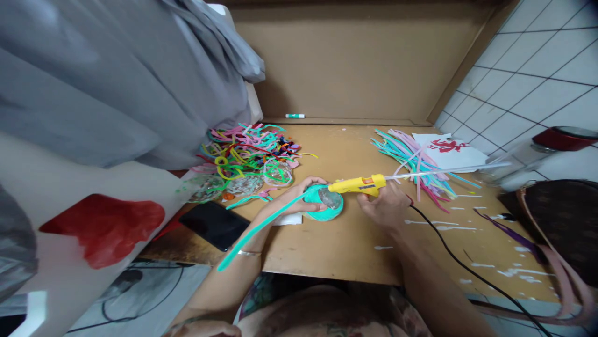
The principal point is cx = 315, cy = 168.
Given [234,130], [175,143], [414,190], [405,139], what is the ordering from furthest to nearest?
[405,139]
[234,130]
[414,190]
[175,143]

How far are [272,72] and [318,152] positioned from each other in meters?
0.58

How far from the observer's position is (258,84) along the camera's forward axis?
70.2 cm

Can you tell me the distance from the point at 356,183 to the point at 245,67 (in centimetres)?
54.8

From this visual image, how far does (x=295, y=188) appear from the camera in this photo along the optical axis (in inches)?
11.93

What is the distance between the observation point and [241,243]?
13.3cm

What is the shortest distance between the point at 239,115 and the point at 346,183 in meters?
0.51

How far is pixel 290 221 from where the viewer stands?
0.34 m

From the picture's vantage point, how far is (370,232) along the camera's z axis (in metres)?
0.33

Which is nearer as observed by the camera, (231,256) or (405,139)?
(231,256)

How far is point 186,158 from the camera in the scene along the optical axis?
363 millimetres

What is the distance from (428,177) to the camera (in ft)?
1.36

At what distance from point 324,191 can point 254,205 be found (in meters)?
0.21

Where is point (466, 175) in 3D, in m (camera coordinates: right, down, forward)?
(0.458, 0.027, 0.443)

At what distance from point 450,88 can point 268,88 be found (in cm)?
78.9

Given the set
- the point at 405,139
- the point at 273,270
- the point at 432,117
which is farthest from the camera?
the point at 432,117

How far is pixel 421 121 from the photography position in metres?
0.71

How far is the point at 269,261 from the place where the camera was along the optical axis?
291mm

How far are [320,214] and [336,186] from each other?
0.266ft

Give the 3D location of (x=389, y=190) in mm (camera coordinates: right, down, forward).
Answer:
(128, 50, 253)

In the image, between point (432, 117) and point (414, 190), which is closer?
point (414, 190)

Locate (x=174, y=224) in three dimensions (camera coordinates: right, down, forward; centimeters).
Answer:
(-33.5, 17.7, 34.6)

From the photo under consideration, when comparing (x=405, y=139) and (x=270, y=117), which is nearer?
(x=405, y=139)
